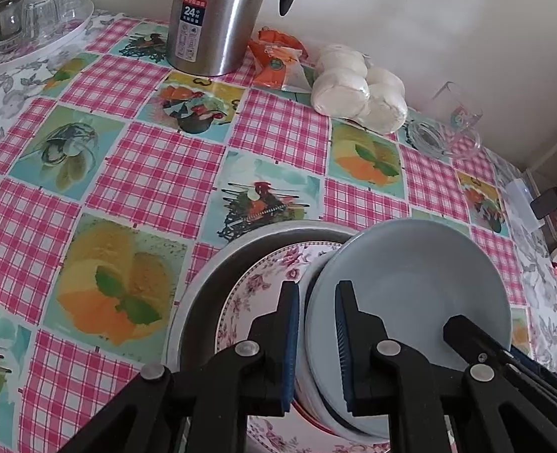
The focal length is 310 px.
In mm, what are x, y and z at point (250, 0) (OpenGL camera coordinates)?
(-47, 300, -329)

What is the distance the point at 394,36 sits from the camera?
0.459 meters

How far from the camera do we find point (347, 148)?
407 mm

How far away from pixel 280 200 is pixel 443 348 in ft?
0.755

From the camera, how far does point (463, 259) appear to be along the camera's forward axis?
0.474ft

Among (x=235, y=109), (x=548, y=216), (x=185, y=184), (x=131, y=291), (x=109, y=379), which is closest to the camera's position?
(x=109, y=379)

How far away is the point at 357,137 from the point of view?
1.399 ft

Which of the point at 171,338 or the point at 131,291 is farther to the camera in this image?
the point at 131,291

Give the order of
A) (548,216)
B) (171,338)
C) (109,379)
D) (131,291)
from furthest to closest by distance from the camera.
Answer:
(548,216)
(131,291)
(109,379)
(171,338)

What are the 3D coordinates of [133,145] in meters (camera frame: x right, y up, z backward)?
(-0.168, 0.089, -0.315)

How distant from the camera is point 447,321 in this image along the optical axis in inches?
5.85

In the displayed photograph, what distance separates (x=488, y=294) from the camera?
0.444 ft

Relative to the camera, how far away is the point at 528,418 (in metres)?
0.040

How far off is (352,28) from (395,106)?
20.3 centimetres

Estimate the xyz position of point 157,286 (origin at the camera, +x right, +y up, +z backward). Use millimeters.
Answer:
(-108, -54, -255)

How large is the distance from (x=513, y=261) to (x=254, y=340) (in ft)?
1.698

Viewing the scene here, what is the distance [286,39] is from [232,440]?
1.727ft

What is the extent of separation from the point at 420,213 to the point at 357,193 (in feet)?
0.334

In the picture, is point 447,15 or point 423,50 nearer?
point 447,15

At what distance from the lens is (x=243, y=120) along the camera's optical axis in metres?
0.379

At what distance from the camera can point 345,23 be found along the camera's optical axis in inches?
18.00

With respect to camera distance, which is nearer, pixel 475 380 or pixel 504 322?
pixel 475 380

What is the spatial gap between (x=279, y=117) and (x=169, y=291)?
0.268 m
